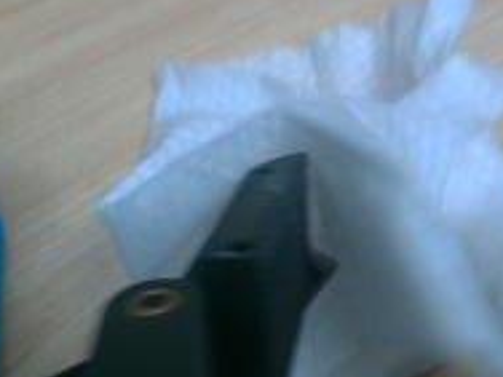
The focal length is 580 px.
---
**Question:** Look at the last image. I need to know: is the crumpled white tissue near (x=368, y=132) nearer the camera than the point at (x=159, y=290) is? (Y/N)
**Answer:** N

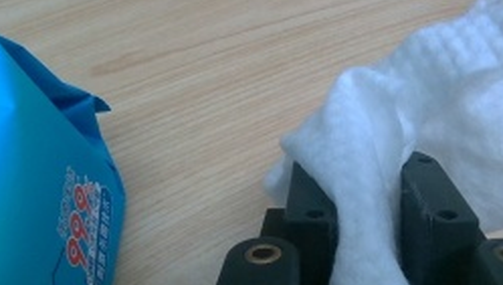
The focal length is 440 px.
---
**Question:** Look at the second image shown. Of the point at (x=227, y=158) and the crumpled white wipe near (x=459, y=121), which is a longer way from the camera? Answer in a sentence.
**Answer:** Of the point at (x=227, y=158) and the crumpled white wipe near (x=459, y=121), the camera is farther from the point at (x=227, y=158).

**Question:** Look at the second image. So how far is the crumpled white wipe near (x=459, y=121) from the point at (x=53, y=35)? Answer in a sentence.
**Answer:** The 3D distance between the crumpled white wipe near (x=459, y=121) and the point at (x=53, y=35) comes to 17.5 centimeters.

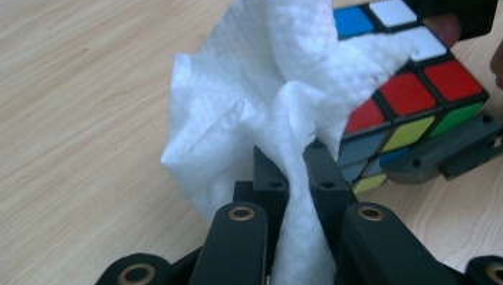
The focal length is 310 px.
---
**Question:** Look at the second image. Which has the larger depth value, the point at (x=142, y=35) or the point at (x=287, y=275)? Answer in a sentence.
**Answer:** Of the point at (x=142, y=35) and the point at (x=287, y=275), the one farther from the camera is the point at (x=142, y=35).

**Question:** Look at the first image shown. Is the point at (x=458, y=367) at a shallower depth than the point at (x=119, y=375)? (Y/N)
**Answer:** N

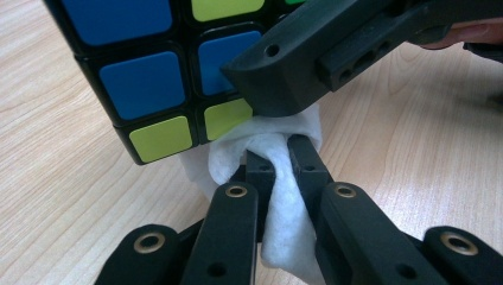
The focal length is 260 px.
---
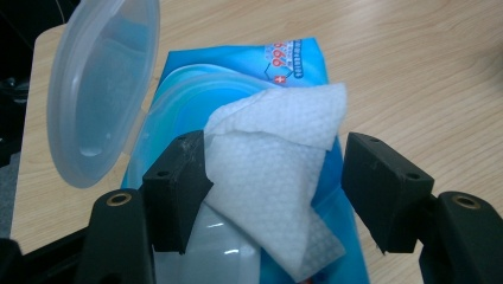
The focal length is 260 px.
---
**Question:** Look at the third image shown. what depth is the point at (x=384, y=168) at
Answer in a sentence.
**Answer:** Seen from the camera, the point at (x=384, y=168) lies at a depth of 11.7 centimeters.

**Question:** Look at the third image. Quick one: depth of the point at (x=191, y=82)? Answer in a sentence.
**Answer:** The distance between the lens and the point at (x=191, y=82) is 12.6 centimeters.

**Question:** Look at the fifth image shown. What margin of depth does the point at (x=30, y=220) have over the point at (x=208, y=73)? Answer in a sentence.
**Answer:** How much farther the point at (x=30, y=220) is than the point at (x=208, y=73) from the camera: 4.3 centimeters.

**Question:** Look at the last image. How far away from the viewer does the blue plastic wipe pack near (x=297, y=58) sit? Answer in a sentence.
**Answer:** Measured from the camera, the blue plastic wipe pack near (x=297, y=58) is 16.9 centimeters away.

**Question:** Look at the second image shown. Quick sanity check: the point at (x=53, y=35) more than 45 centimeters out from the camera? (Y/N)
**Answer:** N

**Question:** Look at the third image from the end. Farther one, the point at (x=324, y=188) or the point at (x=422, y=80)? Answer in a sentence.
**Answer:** Of the point at (x=324, y=188) and the point at (x=422, y=80), the one sitting further away is the point at (x=422, y=80).

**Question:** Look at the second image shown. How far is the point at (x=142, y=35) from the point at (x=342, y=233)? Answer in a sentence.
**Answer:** The straight-line distance between the point at (x=142, y=35) and the point at (x=342, y=233) is 14.8 centimeters.

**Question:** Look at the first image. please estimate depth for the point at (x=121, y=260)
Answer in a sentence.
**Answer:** The camera's distance to the point at (x=121, y=260) comes out to 13.3 centimeters.

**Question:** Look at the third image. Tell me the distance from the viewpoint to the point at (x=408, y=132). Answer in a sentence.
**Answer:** Seen from the camera, the point at (x=408, y=132) lies at a depth of 10.1 centimeters.

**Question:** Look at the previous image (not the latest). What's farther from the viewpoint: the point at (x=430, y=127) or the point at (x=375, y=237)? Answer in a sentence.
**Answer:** Of the point at (x=430, y=127) and the point at (x=375, y=237), the more distant from the viewpoint is the point at (x=430, y=127).

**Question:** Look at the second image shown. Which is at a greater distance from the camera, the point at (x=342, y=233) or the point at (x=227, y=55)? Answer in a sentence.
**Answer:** Between the point at (x=227, y=55) and the point at (x=342, y=233), the one that lies farther from the camera is the point at (x=227, y=55).

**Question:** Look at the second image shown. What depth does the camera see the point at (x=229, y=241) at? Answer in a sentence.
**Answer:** The point at (x=229, y=241) appears at a camera distance of 13.4 centimeters.

